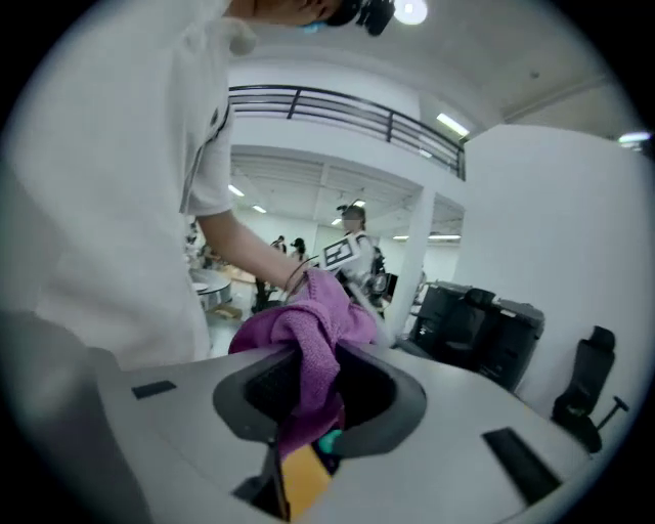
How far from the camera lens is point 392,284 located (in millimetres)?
2987

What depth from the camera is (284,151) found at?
6.163ft

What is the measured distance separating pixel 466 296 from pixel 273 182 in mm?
4104

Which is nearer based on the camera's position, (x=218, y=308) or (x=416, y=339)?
(x=416, y=339)

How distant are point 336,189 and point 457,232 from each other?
362.7 centimetres

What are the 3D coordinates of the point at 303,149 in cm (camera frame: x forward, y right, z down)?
(178.8, -27.1, -154.1)

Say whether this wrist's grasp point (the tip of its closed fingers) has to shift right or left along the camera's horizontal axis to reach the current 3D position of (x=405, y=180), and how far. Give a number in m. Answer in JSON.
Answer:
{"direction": "right", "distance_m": 1.195}

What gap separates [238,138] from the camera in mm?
1696

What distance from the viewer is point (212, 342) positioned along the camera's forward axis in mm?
1396

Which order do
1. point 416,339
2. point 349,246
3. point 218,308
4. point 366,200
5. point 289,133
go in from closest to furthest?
point 349,246, point 416,339, point 289,133, point 218,308, point 366,200

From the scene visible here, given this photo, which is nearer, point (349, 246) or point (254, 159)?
point (349, 246)

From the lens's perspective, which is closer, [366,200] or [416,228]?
[416,228]

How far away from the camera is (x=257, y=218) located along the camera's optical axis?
234.01 inches

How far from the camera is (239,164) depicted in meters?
2.651

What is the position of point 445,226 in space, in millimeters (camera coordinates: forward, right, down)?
(3595, 3417, -1055)

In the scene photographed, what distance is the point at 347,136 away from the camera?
1.757m

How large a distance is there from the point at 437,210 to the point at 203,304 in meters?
5.190

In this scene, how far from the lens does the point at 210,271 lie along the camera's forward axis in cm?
143.7

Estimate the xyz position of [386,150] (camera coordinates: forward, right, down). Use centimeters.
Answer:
(179.9, 88.5, -160.1)

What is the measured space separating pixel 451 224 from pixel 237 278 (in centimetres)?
509.2

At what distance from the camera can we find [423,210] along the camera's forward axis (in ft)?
6.281

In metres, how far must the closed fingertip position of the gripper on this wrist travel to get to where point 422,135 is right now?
3.387

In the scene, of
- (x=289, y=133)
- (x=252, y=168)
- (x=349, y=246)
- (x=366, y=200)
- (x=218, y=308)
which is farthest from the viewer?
(x=366, y=200)

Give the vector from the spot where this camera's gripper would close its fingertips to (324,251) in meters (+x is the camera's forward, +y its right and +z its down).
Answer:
(0.168, 0.009, -0.076)

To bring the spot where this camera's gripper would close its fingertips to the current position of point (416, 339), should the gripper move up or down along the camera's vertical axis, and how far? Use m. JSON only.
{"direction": "down", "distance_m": 0.736}

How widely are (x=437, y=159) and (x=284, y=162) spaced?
2.737 meters

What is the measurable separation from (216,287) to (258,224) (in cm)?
552.9
